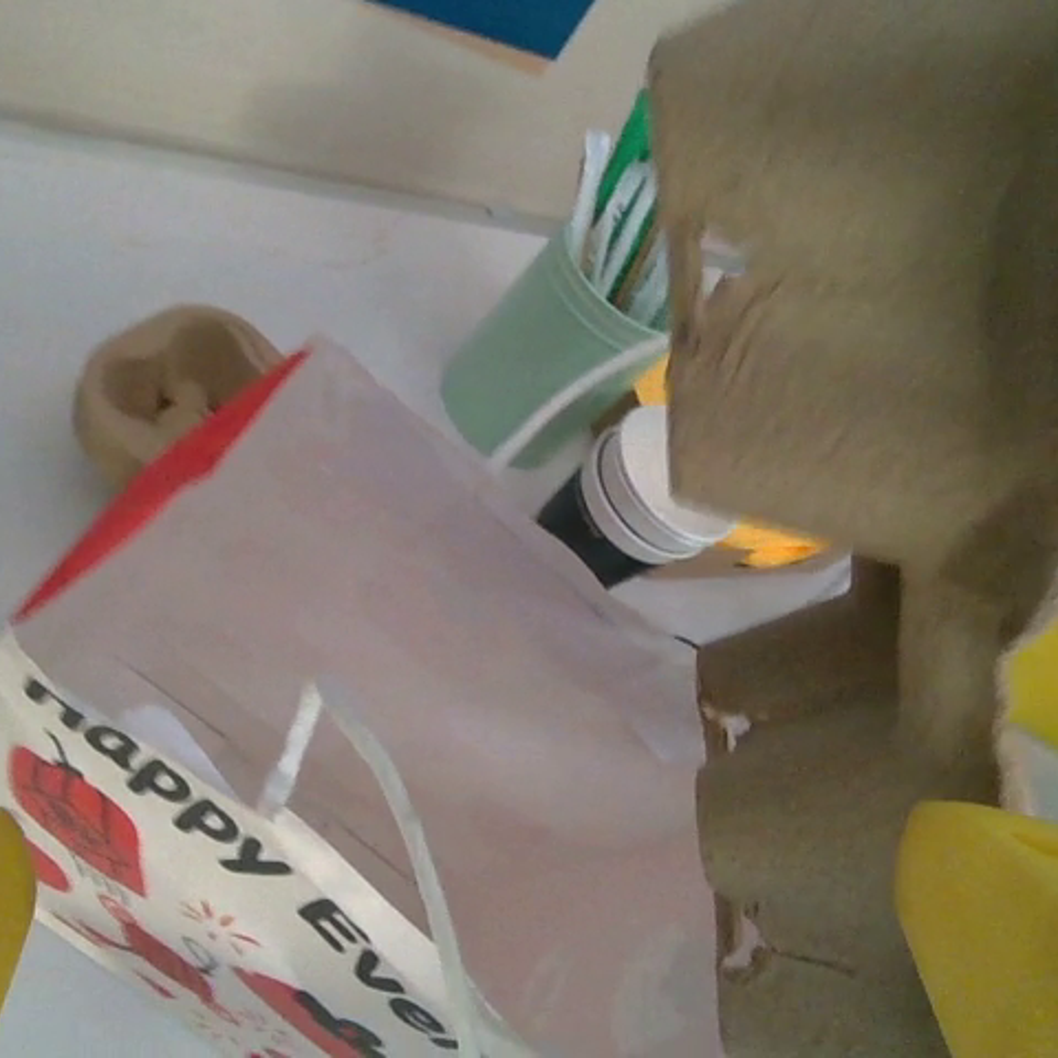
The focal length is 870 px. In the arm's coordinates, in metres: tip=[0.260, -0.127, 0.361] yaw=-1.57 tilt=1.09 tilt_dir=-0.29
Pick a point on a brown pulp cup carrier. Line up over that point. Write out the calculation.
Brown pulp cup carrier: pixel (177, 364)
Where the gripper would land: (65, 1014)
Gap right in the image ≈ -0.017 m, ignoring height (the point only appears right of the landing spot because of the viewpoint)
Gap up in the image ≈ 0.294 m
Image right, in the arm's axes = (cos(yaw), sin(yaw)) = (cos(-1.57), sin(-1.57)) = (0.001, -1.000)
Image up, in the arm's axes = (-sin(yaw), cos(yaw)) = (1.000, 0.001)
Move = gap right * image right + gap up * image up = -0.017 * (0.001, -1.000) + 0.294 * (1.000, 0.001) = (0.294, 0.017) m
New position = tip + move = (0.260, -0.127) + (0.294, 0.017) = (0.554, -0.110) m
Distance to move = sqrt(0.294^2 + 0.017^2) = 0.294 m
Lined up already (within 0.02 m)? 0.294 >= 0.02, so no
